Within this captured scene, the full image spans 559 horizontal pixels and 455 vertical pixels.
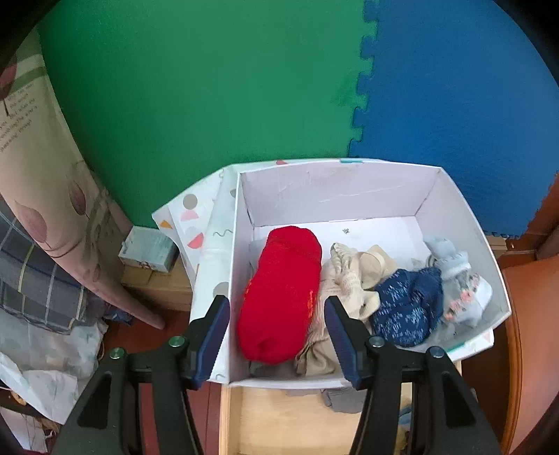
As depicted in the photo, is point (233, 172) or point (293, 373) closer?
point (293, 373)

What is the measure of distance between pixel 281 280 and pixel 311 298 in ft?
0.098

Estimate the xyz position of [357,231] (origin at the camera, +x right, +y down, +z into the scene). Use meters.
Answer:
(0.125, -0.015, 0.314)

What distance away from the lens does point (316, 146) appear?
1.330ft

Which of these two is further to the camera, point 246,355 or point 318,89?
point 318,89

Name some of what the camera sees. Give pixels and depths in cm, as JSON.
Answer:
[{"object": "white box", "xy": [335, 185], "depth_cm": 26.9}]

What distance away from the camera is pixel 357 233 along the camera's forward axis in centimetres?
31.3

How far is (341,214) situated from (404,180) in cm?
11.2

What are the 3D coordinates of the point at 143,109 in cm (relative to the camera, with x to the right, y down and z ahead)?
(-27.1, -26.9, 31.6)

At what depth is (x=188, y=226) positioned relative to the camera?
401mm

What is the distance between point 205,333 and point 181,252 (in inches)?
16.10

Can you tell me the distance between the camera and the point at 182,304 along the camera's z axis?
635mm

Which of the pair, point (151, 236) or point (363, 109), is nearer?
point (363, 109)

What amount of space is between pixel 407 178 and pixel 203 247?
32.1 cm

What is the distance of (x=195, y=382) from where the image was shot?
61 mm

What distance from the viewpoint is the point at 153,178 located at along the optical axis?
0.464 m

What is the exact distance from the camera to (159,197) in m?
0.516

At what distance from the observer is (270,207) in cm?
29.7
